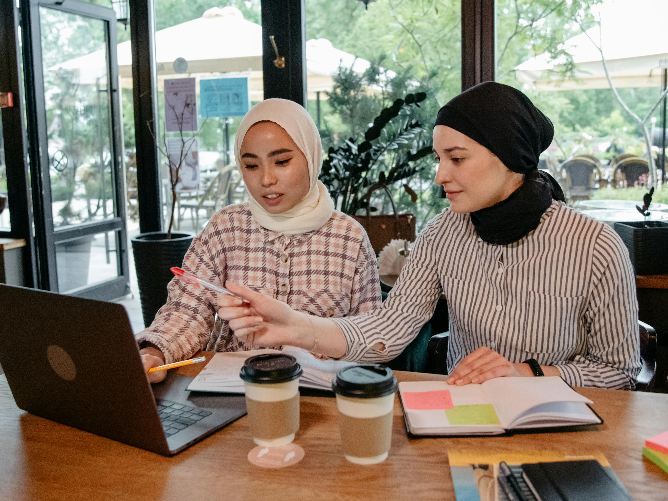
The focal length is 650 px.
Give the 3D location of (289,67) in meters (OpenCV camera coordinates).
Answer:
(-0.25, -1.05, 3.70)

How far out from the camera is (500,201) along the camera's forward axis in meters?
1.50

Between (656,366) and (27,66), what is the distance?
4.16 metres

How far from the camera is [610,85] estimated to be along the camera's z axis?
320cm

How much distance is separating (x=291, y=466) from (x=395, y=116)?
2545 mm

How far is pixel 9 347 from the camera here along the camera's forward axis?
1.11 metres

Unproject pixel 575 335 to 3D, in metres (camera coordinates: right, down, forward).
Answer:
(0.57, 0.20, 1.52)

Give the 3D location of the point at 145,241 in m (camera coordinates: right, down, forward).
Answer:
(-1.02, -0.05, 3.54)

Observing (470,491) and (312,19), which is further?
(312,19)

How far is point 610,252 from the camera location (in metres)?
1.46

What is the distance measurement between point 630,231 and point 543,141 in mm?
1599

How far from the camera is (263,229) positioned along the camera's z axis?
183 centimetres

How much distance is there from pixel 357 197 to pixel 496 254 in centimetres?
191

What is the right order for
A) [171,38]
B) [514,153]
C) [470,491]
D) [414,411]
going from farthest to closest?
[171,38] → [514,153] → [414,411] → [470,491]

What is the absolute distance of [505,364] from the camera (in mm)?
1248

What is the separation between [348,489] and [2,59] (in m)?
4.51

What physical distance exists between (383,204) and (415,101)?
2.50ft

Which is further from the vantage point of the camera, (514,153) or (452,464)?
(514,153)

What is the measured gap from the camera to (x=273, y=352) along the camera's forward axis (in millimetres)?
1225

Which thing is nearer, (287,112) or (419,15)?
(287,112)

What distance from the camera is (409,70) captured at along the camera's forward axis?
3508 mm

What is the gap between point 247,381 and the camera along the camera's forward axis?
0.95m

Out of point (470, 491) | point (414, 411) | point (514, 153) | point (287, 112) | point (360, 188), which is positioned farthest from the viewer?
point (360, 188)
